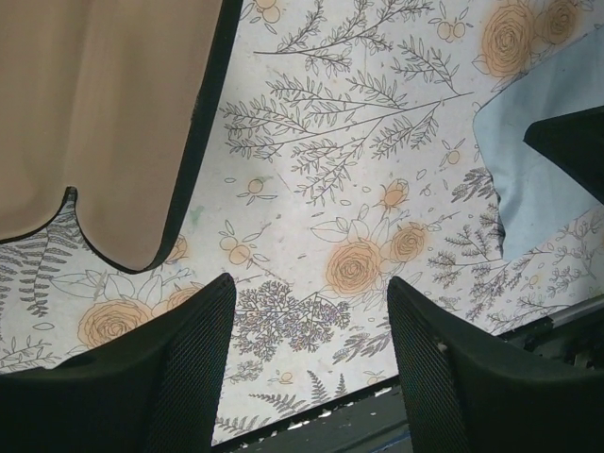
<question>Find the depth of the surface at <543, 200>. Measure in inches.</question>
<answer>11.8</answer>
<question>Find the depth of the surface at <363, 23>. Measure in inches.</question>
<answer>8.4</answer>
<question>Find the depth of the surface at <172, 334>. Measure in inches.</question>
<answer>3.6</answer>
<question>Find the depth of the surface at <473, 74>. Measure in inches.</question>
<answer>9.7</answer>
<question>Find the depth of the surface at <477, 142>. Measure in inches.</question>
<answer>10.4</answer>
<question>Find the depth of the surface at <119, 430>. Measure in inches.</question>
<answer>2.5</answer>
